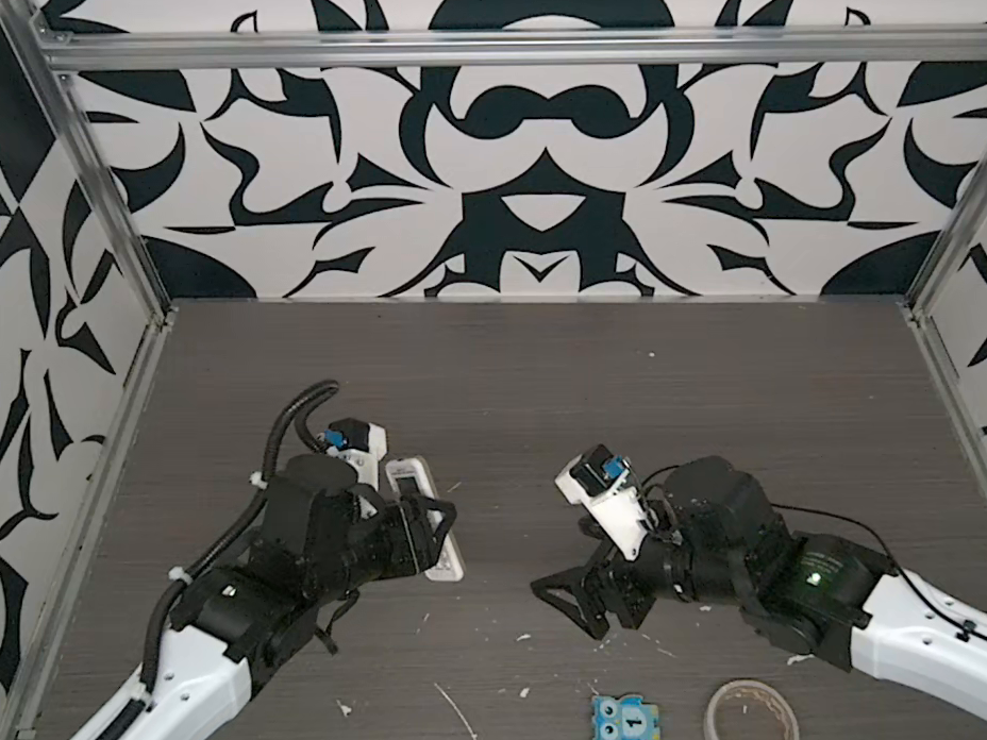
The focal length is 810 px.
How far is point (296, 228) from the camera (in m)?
1.166
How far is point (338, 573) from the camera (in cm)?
64.9
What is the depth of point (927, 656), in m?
0.505
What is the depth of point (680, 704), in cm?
84.6
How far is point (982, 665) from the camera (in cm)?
49.0
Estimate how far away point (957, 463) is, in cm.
106.6
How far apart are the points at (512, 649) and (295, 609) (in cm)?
38.0
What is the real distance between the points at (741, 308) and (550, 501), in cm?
68.2
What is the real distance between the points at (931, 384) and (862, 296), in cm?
18.5
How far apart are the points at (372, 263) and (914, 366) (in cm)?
82.4
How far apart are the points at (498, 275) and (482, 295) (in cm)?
4.7
